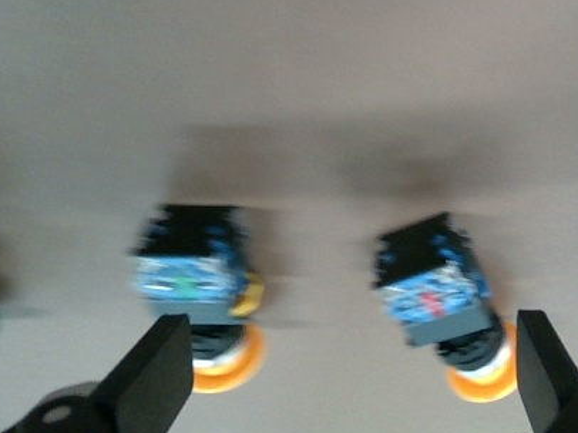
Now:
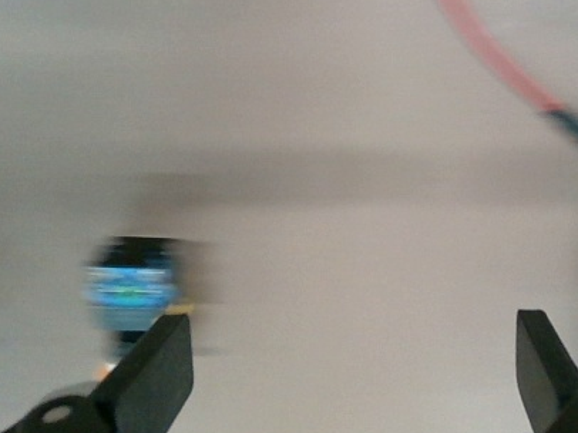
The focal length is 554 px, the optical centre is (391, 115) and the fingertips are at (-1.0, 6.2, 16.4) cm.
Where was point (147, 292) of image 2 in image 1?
[204, 282]
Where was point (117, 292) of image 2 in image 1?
[166, 283]
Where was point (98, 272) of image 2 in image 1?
[138, 263]
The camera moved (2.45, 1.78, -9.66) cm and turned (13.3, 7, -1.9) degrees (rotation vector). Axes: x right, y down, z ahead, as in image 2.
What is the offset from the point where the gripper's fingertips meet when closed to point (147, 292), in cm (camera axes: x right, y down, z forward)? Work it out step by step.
Match in image 1: (204, 282)
Lens distortion: small
With the camera's turn undone = (204, 282) rotated by (-13.3, -7, 1.9) degrees = (90, 441)
Disparity in y = 441 - 292 = 149 px
Pixels from centre = 441 - 115 = 326 px
Depth = (focal length * move down - pixels from centre * move ahead) / disparity = (554 * 1.78 - 326 * (-9.66)) / 149 = (986.12 - (-3149.16)) / 149 = 4135.28 / 149 = 27.8 cm
Right of the camera: about -12.4 cm
Down from the camera: about 8.9 cm
Offset = (right, down, depth) - fingertips = (-12.4, 8.9, 27.8) - (-1.0, 6.2, 16.4) = (-11.4, 2.7, 11.4) cm
Is that point where the fingertips would close? no
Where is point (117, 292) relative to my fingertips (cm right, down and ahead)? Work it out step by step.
Match in image 1: (166, 283)
Lens distortion: small
With the camera's turn undone = (166, 283) rotated by (-13.3, -7, 1.9) degrees = (43, 444)
Disparity in y = 444 - 292 = 152 px
Pixels from centre = 444 - 115 = 329 px
Depth = (focal length * move down - pixels from centre * move ahead) / disparity = (554 * 1.78 - 329 * (-9.66)) / 152 = (986.12 - (-3178.14)) / 152 = 4164.26 / 152 = 27.4 cm
Right of the camera: about -13.7 cm
Down from the camera: about 8.8 cm
Offset = (right, down, depth) - fingertips = (-13.7, 8.8, 27.4) - (-1.0, 6.2, 16.4) = (-12.7, 2.6, 11.0) cm
Is that point where the fingertips would close? no
